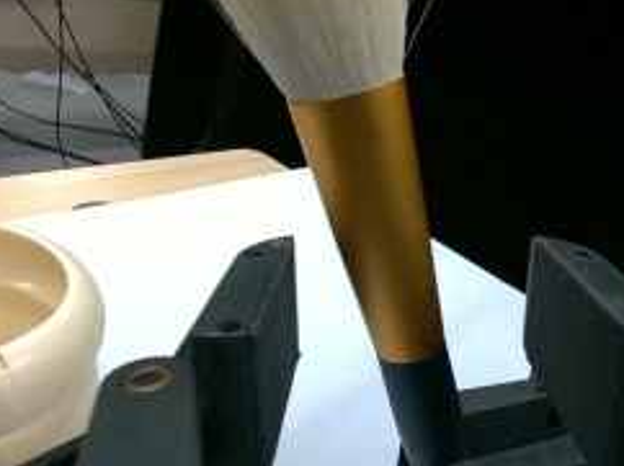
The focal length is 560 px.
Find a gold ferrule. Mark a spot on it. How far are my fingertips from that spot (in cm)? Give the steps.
Where the fingertips would meet: pixel (418, 279), depth ≈ 11.4 cm
Gold ferrule: pixel (354, 130), depth ≈ 7.5 cm
Ahead = object depth - fingertip depth = 7.5 - 11.4 = -3.9 cm
Right of the fingertips ≈ -1.2 cm
Down from the fingertips ≈ -2.3 cm
Distance = √(ahead² + right² + down²) = √((-3.9)² + (-1.2)² + (-2.3)²) = 4.7 cm
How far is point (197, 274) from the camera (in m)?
0.400
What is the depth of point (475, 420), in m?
0.126
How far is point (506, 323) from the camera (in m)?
0.470
